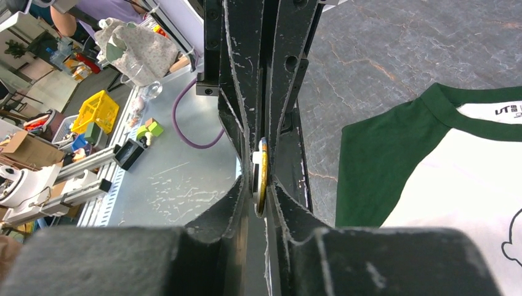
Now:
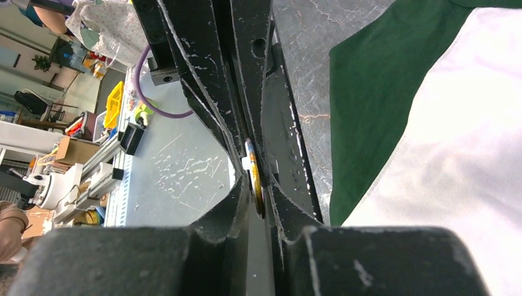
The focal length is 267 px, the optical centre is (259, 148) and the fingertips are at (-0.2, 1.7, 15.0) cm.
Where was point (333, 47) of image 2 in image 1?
[346, 126]
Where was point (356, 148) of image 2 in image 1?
[357, 209]
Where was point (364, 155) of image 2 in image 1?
[363, 217]
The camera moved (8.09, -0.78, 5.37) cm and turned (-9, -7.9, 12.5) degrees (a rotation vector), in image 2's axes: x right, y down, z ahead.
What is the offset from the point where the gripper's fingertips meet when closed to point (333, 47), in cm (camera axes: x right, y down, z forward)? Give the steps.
In image 1: (346, 126)
Lens distortion: small
Corrected for the turn = (346, 126) rotated by (9, 7.9, -12.5) degrees = (380, 56)
Disparity in x = 380 − 333 = 47 px
Pixels from centre = 380 − 259 = 121 px
Depth = (focal length × move right − pixels from centre × move ahead) / disparity = (267 × 8.09 − 121 × 5.37) / 47 = (2160.03 − 649.77) / 47 = 1510.26 / 47 = 32.1 cm
Right of the camera = (x − centre x) × depth / focal length = (333 − 259) × 32.1 / 267 = 8.9 cm
Down from the camera = (y − centre y) × depth / focal length = (47 − 148) × 32.1 / 267 = -12.1 cm
Offset = (right, down, depth) − fingertips = (8.9, -12.1, 32.1) − (-0.2, 1.7, 15.0) = (9.1, -13.8, 17.1) cm
Would the fingertips close on that exact spot? no
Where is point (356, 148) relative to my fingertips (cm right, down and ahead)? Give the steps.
In image 1: (357, 209)
Lens distortion: small
Corrected for the turn = (357, 209) rotated by (9, 7.9, -12.5) degrees = (406, 141)
Disparity in x = 406 − 356 = 50 px
Pixels from centre = 406 − 259 = 147 px
Depth = (focal length × move right − pixels from centre × move ahead) / disparity = (267 × 8.09 − 147 × 5.37) / 50 = (2160.03 − 789.39) / 50 = 1370.64 / 50 = 27.4 cm
Right of the camera = (x − centre x) × depth / focal length = (356 − 259) × 27.4 / 267 = 10.0 cm
Down from the camera = (y − centre y) × depth / focal length = (148 − 148) × 27.4 / 267 = 0.0 cm
Offset = (right, down, depth) − fingertips = (10.0, 0.0, 27.4) − (-0.2, 1.7, 15.0) = (10.2, -1.7, 12.4) cm
Would the fingertips close on that exact spot? no
